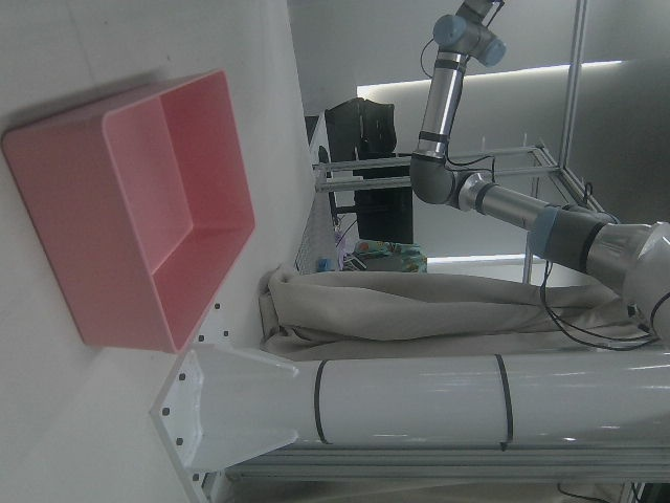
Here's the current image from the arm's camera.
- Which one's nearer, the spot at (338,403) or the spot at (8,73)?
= spot at (8,73)
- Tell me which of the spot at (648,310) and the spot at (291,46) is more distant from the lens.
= spot at (291,46)
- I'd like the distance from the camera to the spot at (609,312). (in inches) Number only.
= 40.9
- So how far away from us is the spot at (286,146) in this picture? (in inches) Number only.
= 56.7
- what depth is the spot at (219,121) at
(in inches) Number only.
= 27.0
